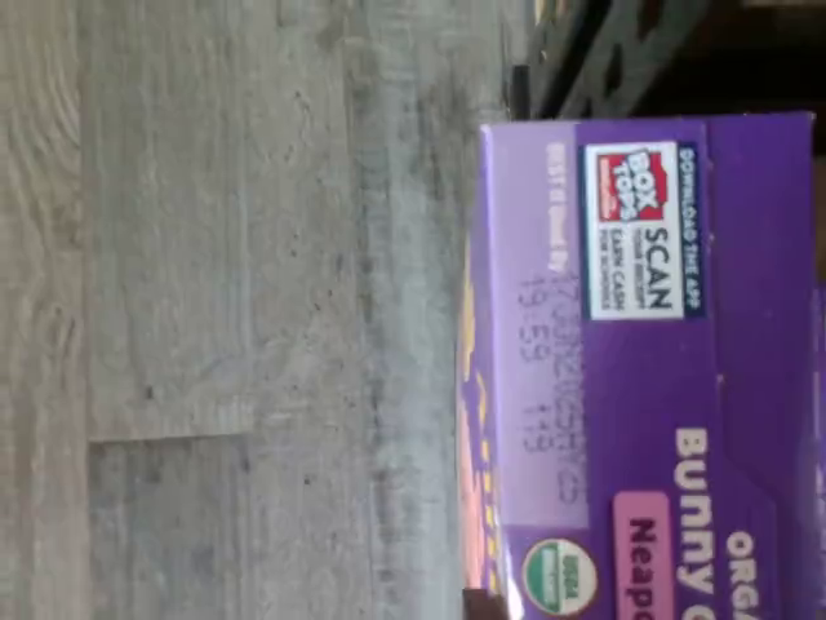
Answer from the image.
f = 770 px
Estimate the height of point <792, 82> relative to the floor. 0.132 m
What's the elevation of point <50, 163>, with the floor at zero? 0.000 m
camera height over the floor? 0.408 m
